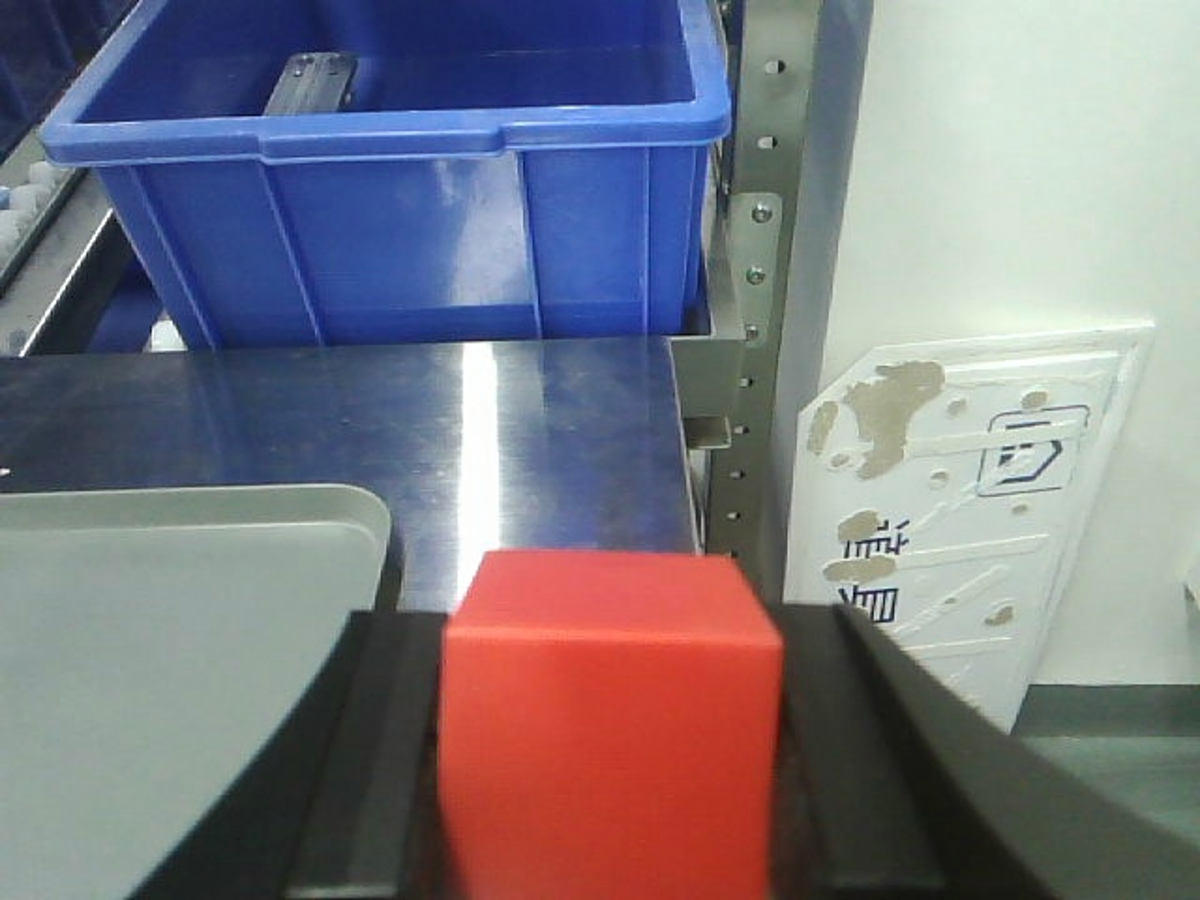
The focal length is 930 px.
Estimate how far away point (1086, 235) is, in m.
0.782
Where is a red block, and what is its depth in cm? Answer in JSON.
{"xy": [610, 685], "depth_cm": 8.6}
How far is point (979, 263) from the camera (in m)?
0.794
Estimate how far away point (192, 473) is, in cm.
47.6
